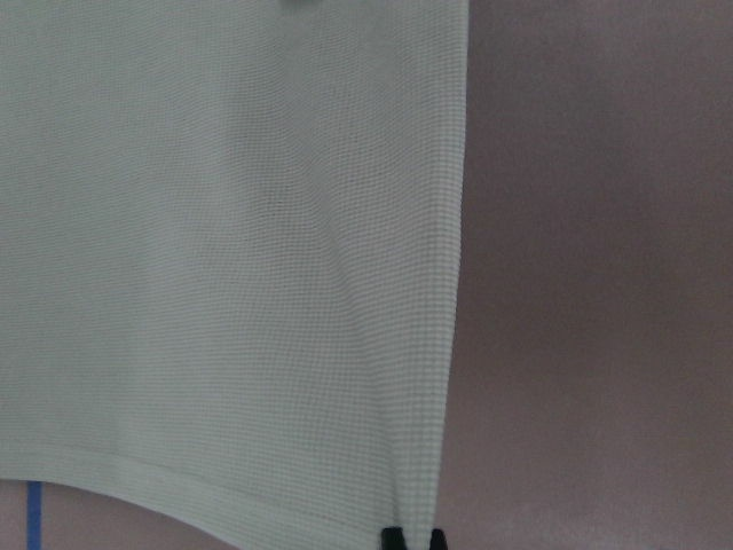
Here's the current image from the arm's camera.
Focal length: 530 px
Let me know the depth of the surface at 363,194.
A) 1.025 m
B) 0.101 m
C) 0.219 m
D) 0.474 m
C
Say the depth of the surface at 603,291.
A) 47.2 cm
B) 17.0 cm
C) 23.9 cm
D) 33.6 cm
C
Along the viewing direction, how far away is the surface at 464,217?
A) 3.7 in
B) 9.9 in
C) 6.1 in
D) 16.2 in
B
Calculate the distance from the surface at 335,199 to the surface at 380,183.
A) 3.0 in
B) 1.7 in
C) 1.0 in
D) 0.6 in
C
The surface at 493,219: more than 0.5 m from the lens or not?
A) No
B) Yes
A
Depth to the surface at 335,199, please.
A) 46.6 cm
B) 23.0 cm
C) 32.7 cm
B
